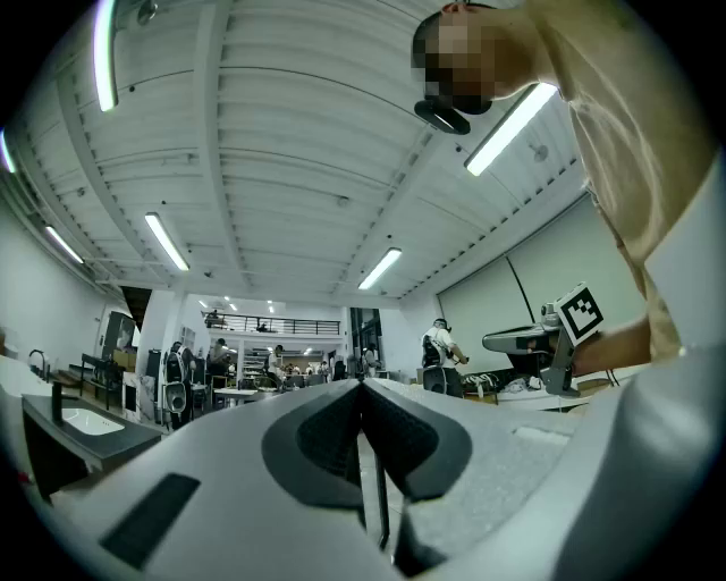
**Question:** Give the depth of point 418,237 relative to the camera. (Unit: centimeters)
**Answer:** 236.4cm.

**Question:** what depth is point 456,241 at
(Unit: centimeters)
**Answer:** 245.6cm.

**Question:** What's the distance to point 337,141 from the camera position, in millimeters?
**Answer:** 1172mm.

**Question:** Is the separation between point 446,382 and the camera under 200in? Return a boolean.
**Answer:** True

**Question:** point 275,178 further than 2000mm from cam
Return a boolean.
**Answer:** False

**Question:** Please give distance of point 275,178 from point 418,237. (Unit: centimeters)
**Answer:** 193.7cm.

